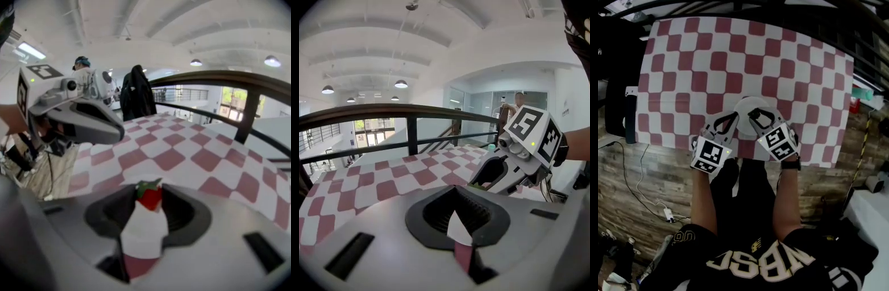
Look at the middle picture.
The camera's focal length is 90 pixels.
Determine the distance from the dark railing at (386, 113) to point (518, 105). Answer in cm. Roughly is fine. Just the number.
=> 204
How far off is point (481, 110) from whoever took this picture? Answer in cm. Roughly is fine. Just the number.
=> 390
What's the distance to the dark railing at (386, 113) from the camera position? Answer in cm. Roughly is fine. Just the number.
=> 40
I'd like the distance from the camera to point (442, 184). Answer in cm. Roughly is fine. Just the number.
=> 27
